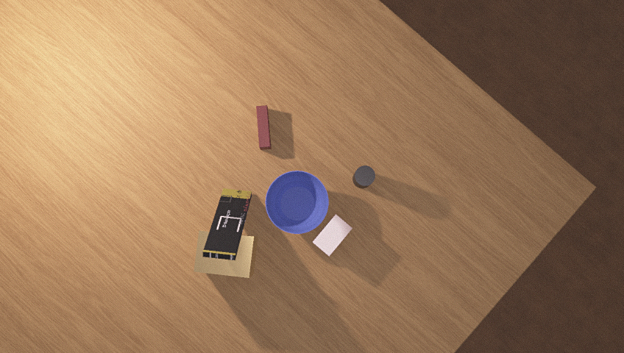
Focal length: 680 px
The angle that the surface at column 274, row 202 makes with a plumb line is 25 degrees.
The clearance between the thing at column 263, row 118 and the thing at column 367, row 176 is 14.9 centimetres.
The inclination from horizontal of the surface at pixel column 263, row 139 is 0 degrees.
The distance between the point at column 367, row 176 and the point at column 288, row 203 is 15.0 centimetres.
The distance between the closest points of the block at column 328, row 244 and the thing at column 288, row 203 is 1.1 centimetres.
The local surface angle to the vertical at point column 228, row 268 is 90 degrees.
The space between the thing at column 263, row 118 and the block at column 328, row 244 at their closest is 15.9 centimetres.
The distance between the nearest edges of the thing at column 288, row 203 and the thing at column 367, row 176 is 5.1 centimetres.
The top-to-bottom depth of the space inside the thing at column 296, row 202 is 4.9 centimetres.
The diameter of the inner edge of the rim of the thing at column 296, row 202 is 10.2 centimetres.
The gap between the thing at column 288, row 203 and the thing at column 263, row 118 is 5.7 centimetres.
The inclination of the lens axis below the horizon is 85 degrees.
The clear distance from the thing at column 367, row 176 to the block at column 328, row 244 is 6.2 centimetres.
